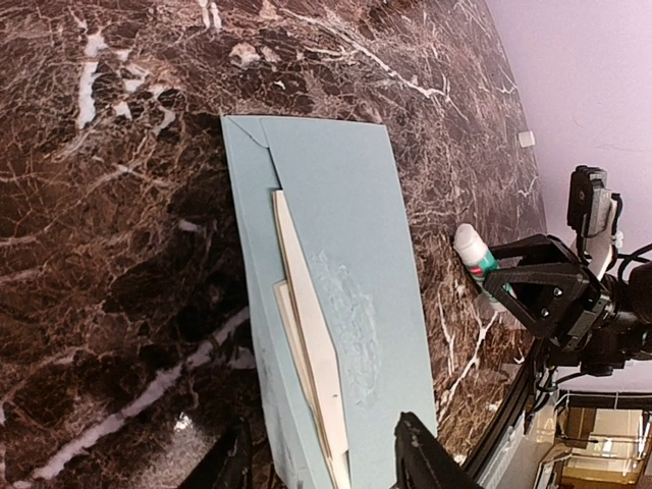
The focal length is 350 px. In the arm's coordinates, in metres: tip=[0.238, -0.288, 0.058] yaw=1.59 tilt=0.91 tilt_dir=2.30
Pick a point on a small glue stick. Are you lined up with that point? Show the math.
Small glue stick: pixel (479, 260)
Where the gripper would land if lowered vertically: (241, 396)
Gap right in the picture ≈ 0.194 m
Gap up in the picture ≈ 0.061 m
Picture right, in the arm's axes = (cos(yaw), sin(yaw)) = (cos(1.59), sin(1.59)) = (-0.019, 1.000)
Picture up, in the arm's axes = (-sin(yaw), cos(yaw)) = (-1.000, -0.019)
Move = gap right × picture right + gap up × picture up = 0.194 × (-0.019, 1.000) + 0.061 × (-1.000, -0.019) = (-0.065, 0.193) m
New position = tip + move = (0.238, -0.288) + (-0.065, 0.193) = (0.173, -0.095) m
Distance to move = √((-0.065)² + 0.193²) = 0.204 m
Lined up (within 0.02 m)? 0.204 ≥ 0.02, so no
